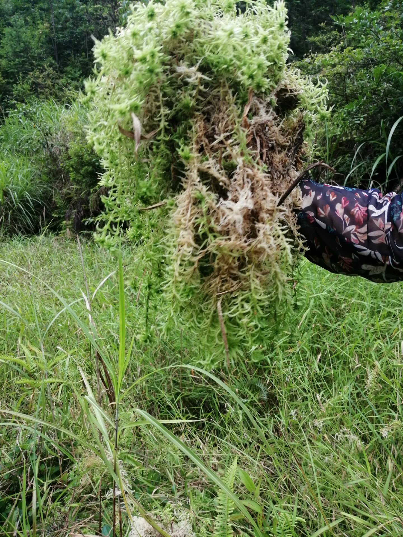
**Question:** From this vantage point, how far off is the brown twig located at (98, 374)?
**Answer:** Roughly 138.1 cm

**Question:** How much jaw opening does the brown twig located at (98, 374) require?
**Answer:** Roughly 0.5 cm

